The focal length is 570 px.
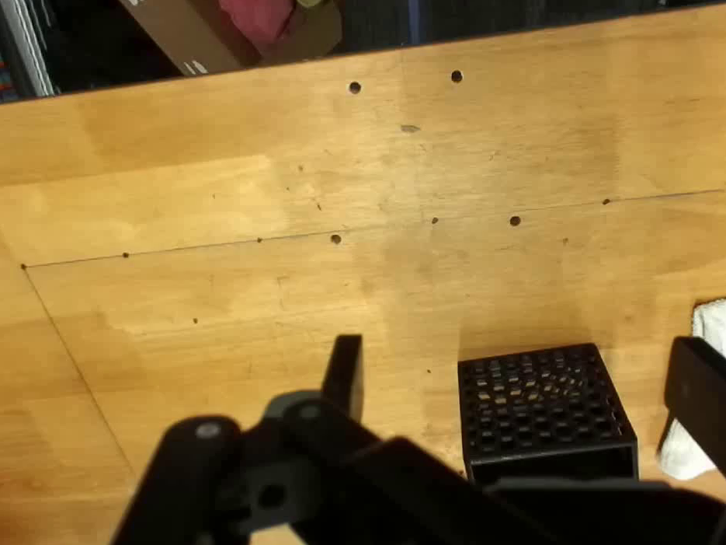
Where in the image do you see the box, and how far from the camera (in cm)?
(543, 403), 48.3 cm

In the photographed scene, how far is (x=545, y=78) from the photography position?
43.7 cm

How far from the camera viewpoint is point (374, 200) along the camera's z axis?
0.502 m

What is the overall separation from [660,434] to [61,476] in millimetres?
690

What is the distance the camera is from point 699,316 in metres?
0.506

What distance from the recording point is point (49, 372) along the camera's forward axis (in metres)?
0.640

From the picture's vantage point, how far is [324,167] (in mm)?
495

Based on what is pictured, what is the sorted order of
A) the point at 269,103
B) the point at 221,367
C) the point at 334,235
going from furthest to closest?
the point at 221,367, the point at 334,235, the point at 269,103

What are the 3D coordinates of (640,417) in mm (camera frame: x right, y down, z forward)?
(290, 152, 571)

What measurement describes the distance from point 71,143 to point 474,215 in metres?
0.353

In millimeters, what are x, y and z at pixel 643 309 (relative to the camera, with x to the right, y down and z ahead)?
(263, 35, 514)

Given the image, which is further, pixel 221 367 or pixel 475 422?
pixel 221 367

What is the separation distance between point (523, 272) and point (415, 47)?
0.714 ft

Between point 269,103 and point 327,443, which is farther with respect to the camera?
point 269,103

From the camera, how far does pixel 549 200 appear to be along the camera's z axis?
18.95 inches

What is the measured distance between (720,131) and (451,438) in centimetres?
39.1

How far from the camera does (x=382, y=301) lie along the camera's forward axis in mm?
548

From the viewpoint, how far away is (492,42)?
1.418ft
